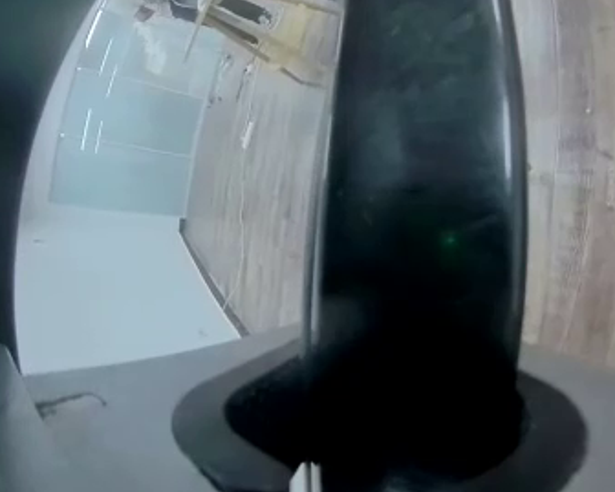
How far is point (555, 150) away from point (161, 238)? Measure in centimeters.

463.6 cm

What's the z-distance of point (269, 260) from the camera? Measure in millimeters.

1771 mm

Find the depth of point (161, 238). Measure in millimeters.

4170 mm

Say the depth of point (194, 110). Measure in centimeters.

445.9 cm

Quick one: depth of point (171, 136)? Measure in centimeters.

441.3 cm

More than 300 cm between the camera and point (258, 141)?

no

